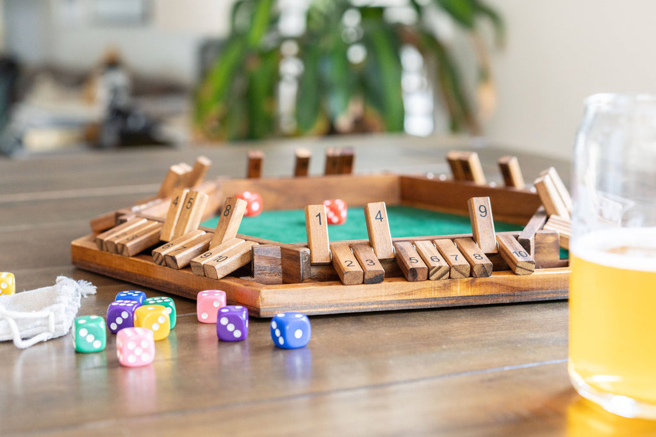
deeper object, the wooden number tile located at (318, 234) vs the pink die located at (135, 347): the wooden number tile
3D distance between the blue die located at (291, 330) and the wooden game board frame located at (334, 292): 2 inches
